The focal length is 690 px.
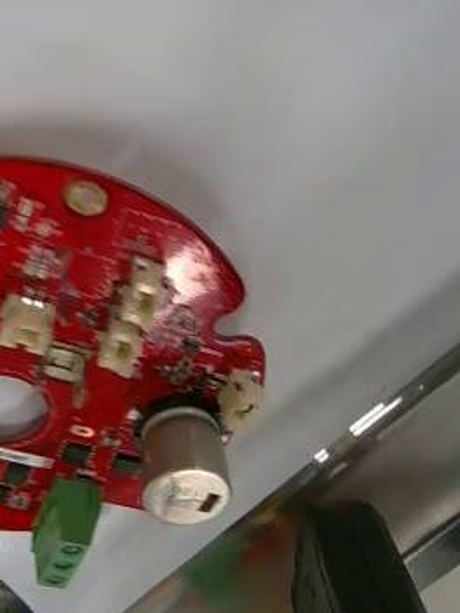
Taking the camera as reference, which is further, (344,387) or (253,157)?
(344,387)

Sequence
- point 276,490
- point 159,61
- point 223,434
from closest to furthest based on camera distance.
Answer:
point 159,61 < point 223,434 < point 276,490

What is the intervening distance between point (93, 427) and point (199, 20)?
0.265 ft

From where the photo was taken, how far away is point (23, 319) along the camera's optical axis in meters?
0.115

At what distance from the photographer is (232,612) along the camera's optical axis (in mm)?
155

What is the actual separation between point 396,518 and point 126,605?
6.8 cm

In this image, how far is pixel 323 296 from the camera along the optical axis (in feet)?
0.476

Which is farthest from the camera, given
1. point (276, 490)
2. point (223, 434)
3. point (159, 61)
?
point (276, 490)

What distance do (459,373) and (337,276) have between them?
3.5 centimetres

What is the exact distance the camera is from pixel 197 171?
0.412ft

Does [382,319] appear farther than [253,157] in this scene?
Yes

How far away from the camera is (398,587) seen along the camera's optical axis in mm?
99

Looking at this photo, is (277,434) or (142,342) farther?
(277,434)

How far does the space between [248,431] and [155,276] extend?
5.4 centimetres

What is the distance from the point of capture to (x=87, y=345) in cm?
12.4

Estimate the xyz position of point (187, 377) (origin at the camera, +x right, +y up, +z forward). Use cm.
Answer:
(-0.8, -1.3, 13.3)

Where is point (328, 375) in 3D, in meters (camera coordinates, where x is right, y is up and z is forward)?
(0.021, -0.014, 0.154)

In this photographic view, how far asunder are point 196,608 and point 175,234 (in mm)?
89

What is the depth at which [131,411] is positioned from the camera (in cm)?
13.7

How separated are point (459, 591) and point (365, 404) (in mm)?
76

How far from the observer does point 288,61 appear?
12.0 cm

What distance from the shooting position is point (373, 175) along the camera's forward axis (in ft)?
0.441

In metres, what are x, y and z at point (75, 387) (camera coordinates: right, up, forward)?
(-0.029, -0.015, 0.131)
